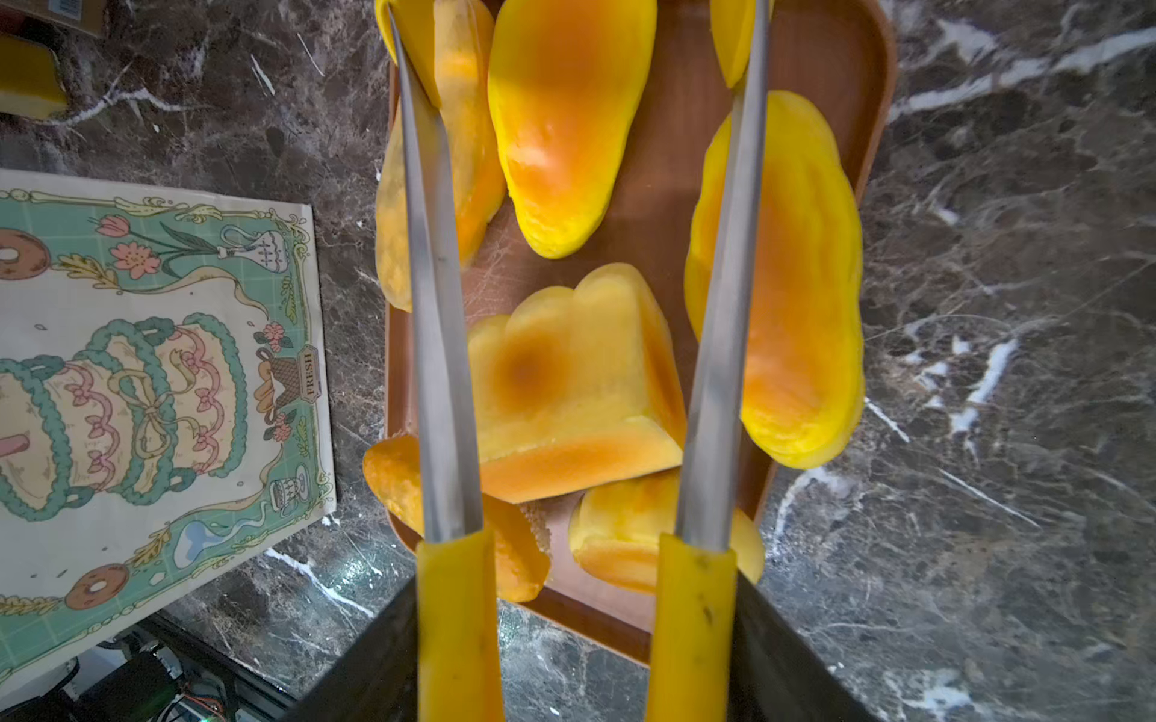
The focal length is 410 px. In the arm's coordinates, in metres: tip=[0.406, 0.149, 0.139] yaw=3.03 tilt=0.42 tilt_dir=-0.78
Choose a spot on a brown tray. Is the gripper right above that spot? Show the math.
Brown tray: pixel (832, 43)
Going straight down, the gripper lands at: (634, 467)
Error right in the image ≈ 0.060 m
Error up in the image ≈ 0.149 m
Image right, in the arm's axes = (cos(yaw), sin(yaw)) = (cos(3.03), sin(3.03)) = (-0.994, 0.111)
Image up, in the arm's axes = (-sin(yaw), cos(yaw)) = (-0.111, -0.994)
Move = error right · image right + error up · image up = 0.060 · (-0.994, 0.111) + 0.149 · (-0.111, -0.994) = (-0.076, -0.141) m
Target = tip + move = (0.406, 0.149) + (-0.076, -0.141) = (0.330, 0.008) m
Distance to move = √((-0.076)² + (-0.141)²) = 0.160 m
Lined up (within 0.02 m)? 0.160 ≥ 0.02, so no
